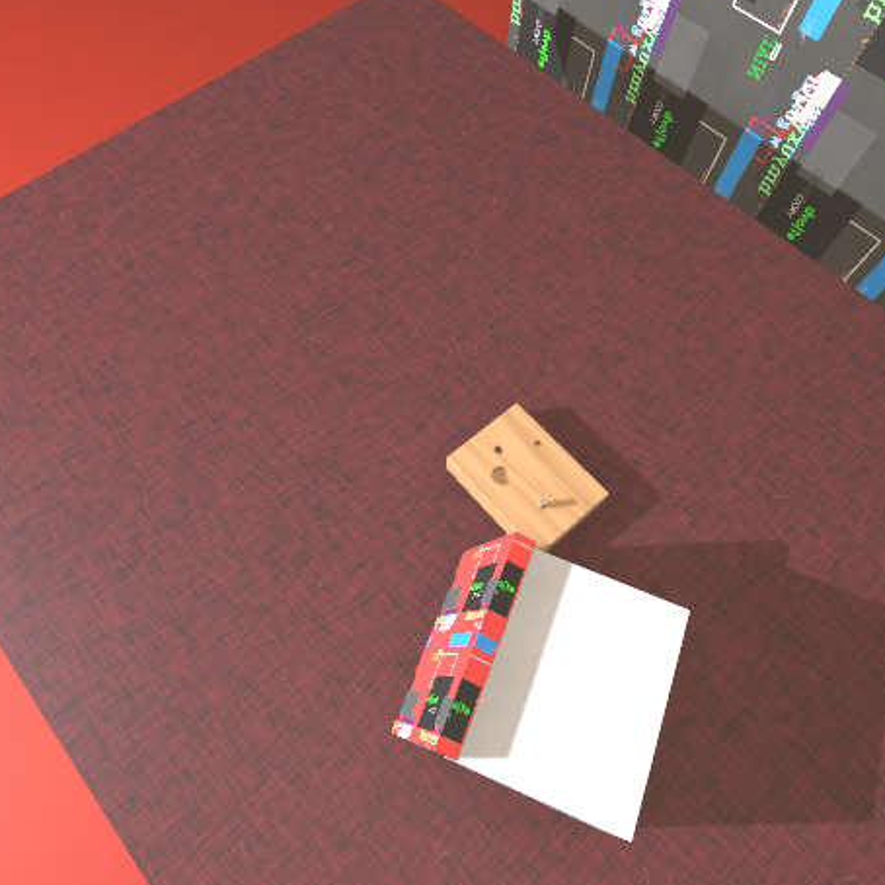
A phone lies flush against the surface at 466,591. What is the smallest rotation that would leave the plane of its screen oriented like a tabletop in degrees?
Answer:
72°
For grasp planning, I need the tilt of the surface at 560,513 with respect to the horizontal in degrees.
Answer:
0°
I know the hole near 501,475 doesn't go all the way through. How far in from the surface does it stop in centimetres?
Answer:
0.5 cm
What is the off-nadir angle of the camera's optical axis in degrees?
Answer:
25°
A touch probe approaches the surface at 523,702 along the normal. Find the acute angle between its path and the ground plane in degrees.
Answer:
90°
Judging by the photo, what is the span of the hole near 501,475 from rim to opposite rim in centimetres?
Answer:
1.4 cm
